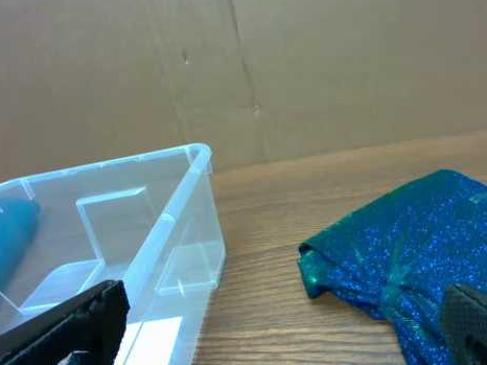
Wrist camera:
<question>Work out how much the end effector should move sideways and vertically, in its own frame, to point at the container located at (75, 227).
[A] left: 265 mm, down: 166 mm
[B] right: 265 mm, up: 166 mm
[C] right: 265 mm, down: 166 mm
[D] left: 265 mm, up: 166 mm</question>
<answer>A</answer>
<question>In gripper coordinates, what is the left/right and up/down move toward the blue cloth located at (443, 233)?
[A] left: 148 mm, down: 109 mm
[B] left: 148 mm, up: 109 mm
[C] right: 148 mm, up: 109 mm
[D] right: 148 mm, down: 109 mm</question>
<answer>D</answer>
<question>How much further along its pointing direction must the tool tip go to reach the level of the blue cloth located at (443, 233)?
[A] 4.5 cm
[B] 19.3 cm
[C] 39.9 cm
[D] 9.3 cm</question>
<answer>B</answer>
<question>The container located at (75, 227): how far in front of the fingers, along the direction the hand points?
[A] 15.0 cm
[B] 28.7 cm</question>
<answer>B</answer>
